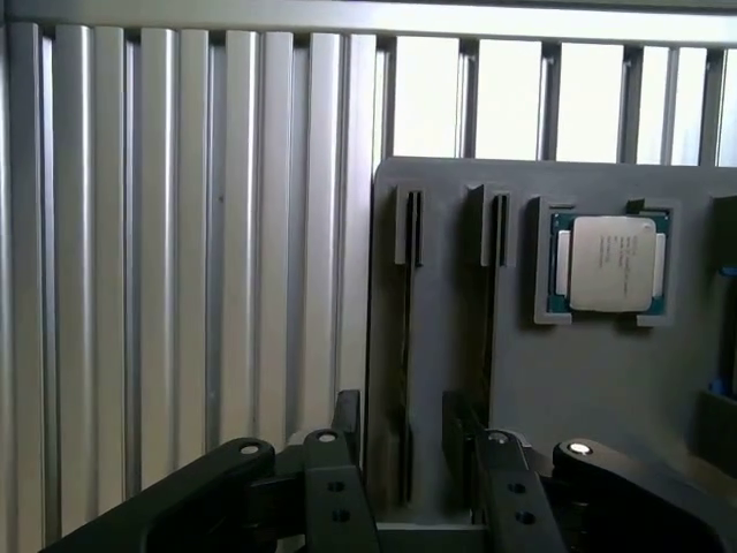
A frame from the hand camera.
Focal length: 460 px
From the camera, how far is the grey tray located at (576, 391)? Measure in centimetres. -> Maybe 21.9 centimeters.
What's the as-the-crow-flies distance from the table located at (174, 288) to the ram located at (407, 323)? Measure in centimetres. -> Close to 11.7 centimeters.
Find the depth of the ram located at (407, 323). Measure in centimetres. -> 20.7 centimeters, roughly.
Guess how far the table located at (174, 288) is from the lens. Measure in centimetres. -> It's 22.5 centimeters away.
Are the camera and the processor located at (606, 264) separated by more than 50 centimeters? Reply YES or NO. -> NO
